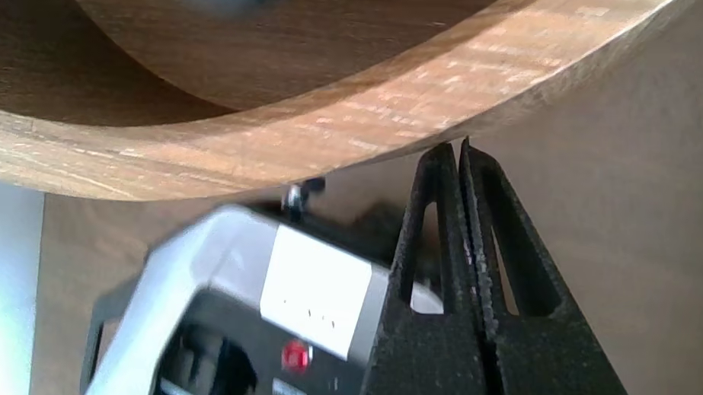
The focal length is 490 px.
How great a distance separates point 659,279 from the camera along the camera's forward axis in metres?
0.548

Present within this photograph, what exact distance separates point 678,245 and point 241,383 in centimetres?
55.4

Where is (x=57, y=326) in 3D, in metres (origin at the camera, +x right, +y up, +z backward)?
(-0.602, -0.266, -1.097)

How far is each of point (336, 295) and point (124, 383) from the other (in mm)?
328

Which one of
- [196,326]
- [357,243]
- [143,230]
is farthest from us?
[143,230]

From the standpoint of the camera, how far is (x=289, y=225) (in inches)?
20.38

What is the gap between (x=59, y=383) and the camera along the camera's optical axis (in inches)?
43.71

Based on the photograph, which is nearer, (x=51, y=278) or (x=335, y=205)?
(x=335, y=205)

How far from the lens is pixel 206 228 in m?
0.566

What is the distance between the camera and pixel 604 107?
22.17 inches

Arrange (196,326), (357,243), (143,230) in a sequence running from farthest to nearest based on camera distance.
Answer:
(143,230) → (196,326) → (357,243)

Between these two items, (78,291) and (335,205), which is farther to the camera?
(78,291)

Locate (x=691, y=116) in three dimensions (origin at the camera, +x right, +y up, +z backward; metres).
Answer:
(0.389, 0.092, -0.519)

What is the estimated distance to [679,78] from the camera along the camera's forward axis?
52.6 centimetres

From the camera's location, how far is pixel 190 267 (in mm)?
584

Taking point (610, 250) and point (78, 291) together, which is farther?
point (78, 291)

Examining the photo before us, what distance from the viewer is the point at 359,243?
50.3 centimetres

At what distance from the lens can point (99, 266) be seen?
1.026 meters

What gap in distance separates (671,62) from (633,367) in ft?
1.217

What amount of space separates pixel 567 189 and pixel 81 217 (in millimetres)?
913

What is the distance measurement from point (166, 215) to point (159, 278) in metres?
0.347

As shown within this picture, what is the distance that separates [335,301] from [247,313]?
115 millimetres

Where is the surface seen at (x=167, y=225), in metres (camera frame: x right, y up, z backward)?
(-0.330, -0.050, -0.935)
